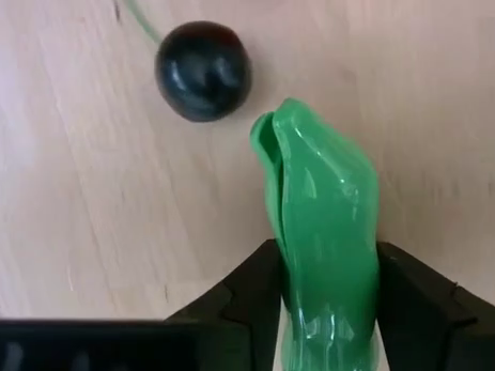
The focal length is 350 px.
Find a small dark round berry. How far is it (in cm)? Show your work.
Position in the image: (203, 71)
Endpoints: (203, 21), (203, 122)
Size in pixels = 122 − 21 = 101 px
True size ≈ 2.5 cm
Distance = focal length × true size ÷ size in pixels = 350 × 2.5 ÷ 101 = 8.7 cm
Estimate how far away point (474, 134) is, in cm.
9.8
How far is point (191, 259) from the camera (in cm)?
11.3
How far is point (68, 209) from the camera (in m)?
0.114
